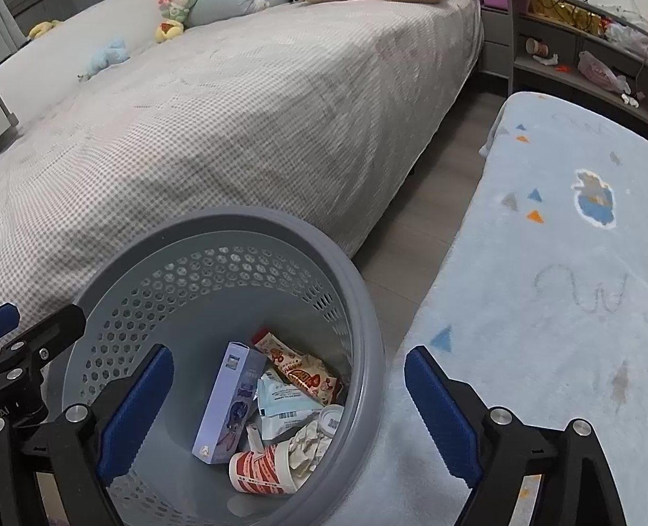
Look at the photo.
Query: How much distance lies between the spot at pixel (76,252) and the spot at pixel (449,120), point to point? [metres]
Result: 1.259 m
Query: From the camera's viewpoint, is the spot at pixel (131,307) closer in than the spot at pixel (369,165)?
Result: Yes
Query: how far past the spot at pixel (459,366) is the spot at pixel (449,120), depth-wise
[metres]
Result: 0.935 m
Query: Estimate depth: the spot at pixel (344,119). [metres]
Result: 0.475 m
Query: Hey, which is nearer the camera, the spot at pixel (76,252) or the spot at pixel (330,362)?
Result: The spot at pixel (76,252)
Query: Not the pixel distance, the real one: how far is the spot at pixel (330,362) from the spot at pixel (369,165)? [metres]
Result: 0.375 m
